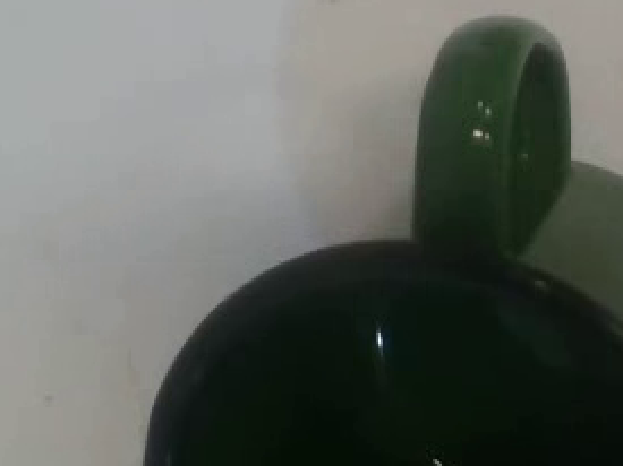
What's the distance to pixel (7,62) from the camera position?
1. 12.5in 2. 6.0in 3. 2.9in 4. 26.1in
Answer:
1
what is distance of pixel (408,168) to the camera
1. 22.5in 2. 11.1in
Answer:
2
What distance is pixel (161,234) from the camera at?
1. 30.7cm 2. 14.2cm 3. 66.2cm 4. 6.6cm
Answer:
1
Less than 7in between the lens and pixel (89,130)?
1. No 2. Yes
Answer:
1
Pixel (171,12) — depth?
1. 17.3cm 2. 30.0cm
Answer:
2
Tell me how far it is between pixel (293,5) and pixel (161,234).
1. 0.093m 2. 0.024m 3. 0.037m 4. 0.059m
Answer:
4
